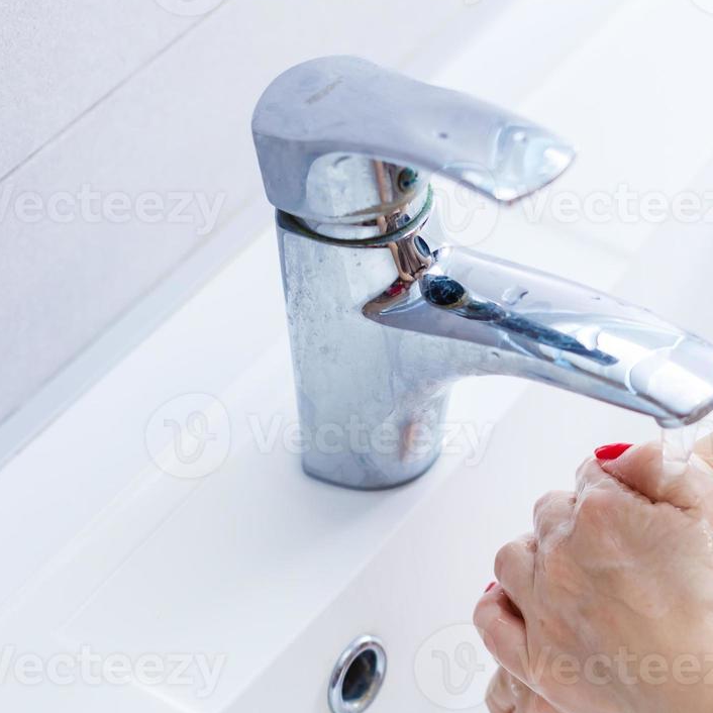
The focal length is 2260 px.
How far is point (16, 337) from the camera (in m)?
0.83
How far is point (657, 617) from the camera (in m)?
0.77
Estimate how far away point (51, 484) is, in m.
0.83
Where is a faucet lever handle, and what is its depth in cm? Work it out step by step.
Location: (390, 136)
Opposite edges: (253, 127), (574, 154)
Span in the image = sqrt((574 - 253)**2 + (154 - 127)**2) = 322 px
Physical span ~ 9.7 cm
Distance = focal length * physical span / span in the image = 2260 * 9.7 / 322 = 68.1 cm
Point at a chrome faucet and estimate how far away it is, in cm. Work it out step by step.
Location: (422, 283)
Opposite edges: (258, 109), (694, 421)
Span in the image = sqrt((694 - 258)**2 + (421 - 109)**2) = 536 px
Physical span ~ 17.2 cm
Distance = focal length * physical span / span in the image = 2260 * 17.2 / 536 = 72.5 cm
